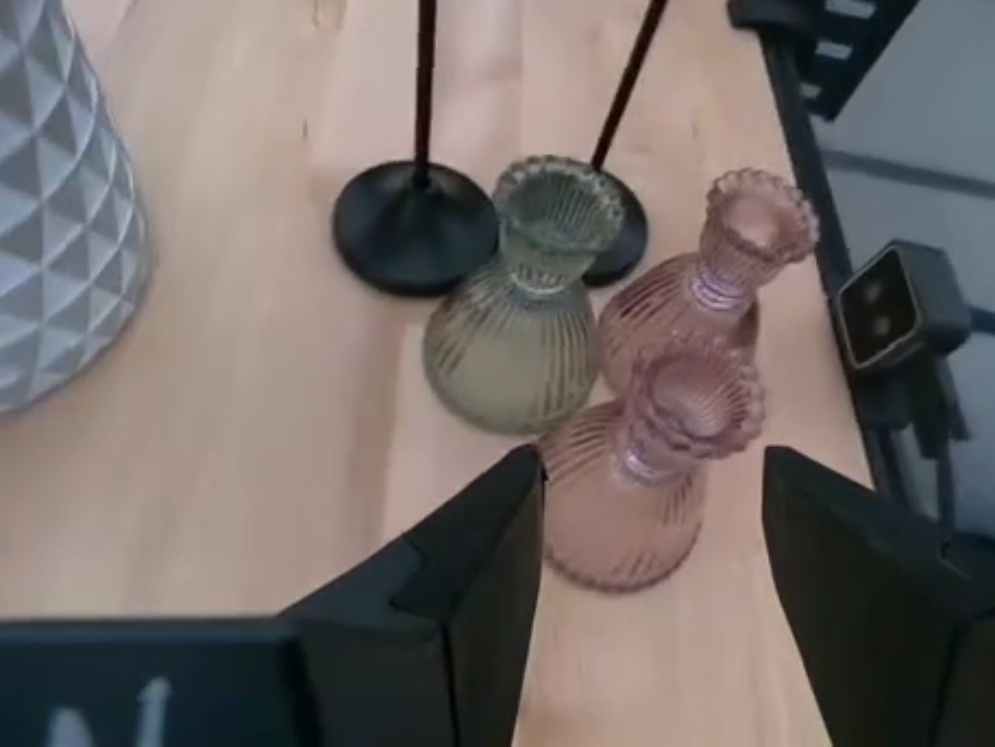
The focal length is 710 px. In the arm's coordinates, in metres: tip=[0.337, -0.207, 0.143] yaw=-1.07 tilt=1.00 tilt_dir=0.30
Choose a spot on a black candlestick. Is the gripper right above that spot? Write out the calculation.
Black candlestick: at (416, 214)
Going straight down, the gripper lands at: (496, 677)
Error right in the picture ≈ -0.051 m
Error up in the picture ≈ 0.167 m
Picture right, in the arm's axes = (cos(yaw), sin(yaw)) = (cos(-1.07), sin(-1.07)) = (0.480, -0.877)
Picture up, in the arm's axes = (-sin(yaw), cos(yaw)) = (0.877, 0.480)
Move = error right × picture right + error up × picture up = -0.051 × (0.480, -0.877) + 0.167 × (0.877, 0.480) = (0.122, 0.125) m
Target = tip + move = (0.337, -0.207) + (0.122, 0.125) = (0.459, -0.082) m
Length of the move = √(0.122² + 0.125²) = 0.175 m
Lined up (within 0.02 m)? 0.175 ≥ 0.02, so no
